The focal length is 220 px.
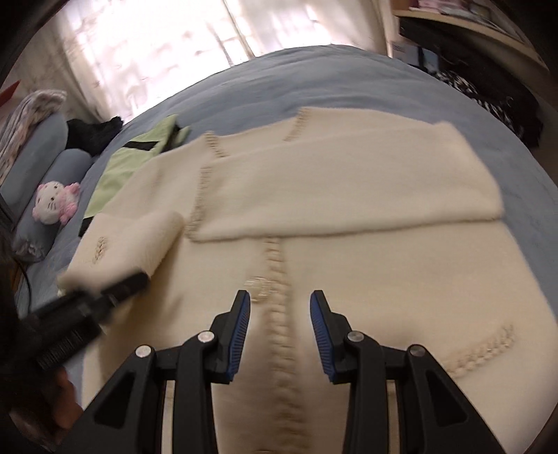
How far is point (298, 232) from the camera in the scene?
0.194 meters

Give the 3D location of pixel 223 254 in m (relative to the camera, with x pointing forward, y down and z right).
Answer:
(0.202, 0.014, -0.055)

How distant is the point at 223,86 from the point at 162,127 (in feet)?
1.129

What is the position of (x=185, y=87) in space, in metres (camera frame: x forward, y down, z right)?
(0.948, -0.920, -0.569)

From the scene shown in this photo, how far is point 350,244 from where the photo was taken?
176mm

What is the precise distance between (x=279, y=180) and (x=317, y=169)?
0.047 meters

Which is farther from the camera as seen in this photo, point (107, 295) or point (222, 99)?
point (222, 99)

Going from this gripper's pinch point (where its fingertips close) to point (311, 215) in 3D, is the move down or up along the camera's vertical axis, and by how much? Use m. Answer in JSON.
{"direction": "up", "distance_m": 0.060}

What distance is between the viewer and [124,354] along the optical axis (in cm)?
14.7

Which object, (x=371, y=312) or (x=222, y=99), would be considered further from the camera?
(x=222, y=99)

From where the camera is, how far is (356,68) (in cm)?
46.0

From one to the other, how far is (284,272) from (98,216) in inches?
13.77

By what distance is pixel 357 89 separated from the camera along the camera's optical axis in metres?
0.372

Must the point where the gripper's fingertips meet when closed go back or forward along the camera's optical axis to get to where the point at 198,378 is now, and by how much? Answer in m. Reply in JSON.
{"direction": "back", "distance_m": 0.075}

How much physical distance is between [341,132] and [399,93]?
245mm

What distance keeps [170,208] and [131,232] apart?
78mm

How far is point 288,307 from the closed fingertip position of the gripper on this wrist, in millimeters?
30

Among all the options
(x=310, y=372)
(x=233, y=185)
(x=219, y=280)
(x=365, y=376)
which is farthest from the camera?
(x=233, y=185)

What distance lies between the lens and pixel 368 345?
6.9 cm

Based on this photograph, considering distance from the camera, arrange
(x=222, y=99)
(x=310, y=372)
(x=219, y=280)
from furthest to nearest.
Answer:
(x=222, y=99) → (x=219, y=280) → (x=310, y=372)

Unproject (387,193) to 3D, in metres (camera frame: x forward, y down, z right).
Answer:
(0.194, -0.047, 0.109)

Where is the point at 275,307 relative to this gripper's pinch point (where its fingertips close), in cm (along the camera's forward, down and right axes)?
(2.5, 1.3, -0.4)

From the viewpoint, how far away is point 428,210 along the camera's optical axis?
169 mm

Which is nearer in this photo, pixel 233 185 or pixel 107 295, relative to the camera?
pixel 107 295

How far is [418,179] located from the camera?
19.3cm

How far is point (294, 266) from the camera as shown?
178 mm
